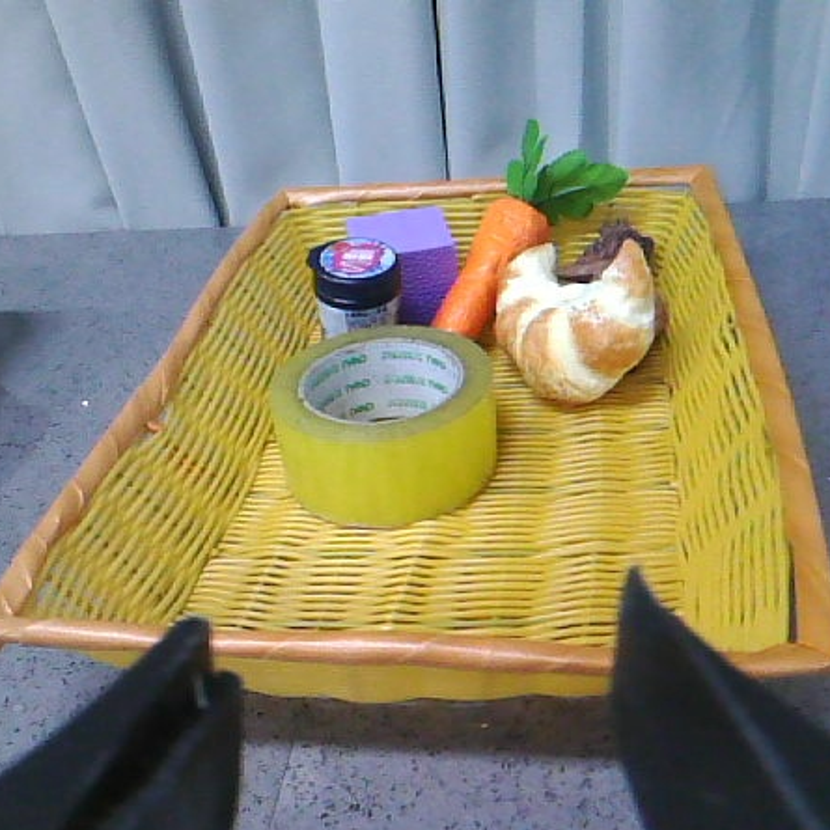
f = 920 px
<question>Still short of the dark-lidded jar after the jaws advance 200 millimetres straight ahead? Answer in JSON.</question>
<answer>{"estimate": true}</answer>
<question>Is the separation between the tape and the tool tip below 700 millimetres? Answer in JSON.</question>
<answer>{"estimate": true}</answer>
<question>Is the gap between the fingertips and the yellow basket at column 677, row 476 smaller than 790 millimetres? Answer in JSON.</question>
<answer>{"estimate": true}</answer>
